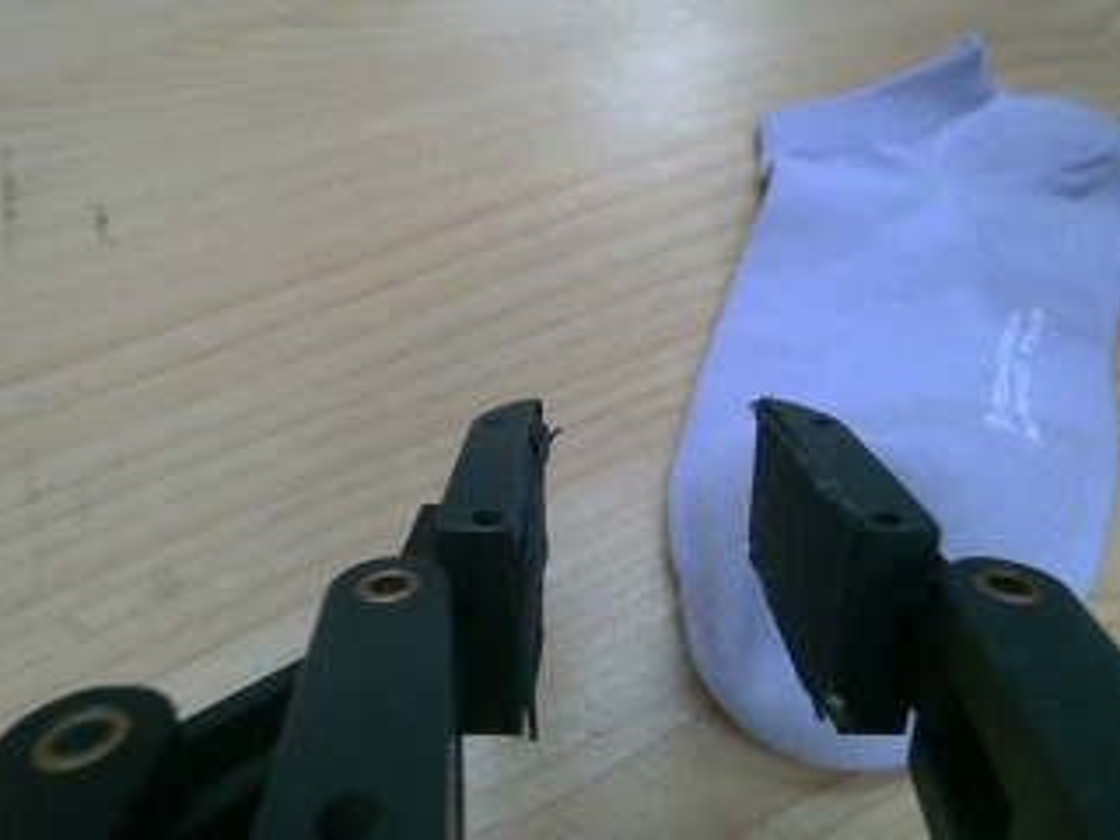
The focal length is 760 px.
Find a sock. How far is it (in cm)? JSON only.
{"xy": [922, 306], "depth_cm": 17.0}
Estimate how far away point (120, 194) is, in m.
0.192
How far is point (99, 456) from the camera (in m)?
0.152
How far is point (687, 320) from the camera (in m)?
0.172
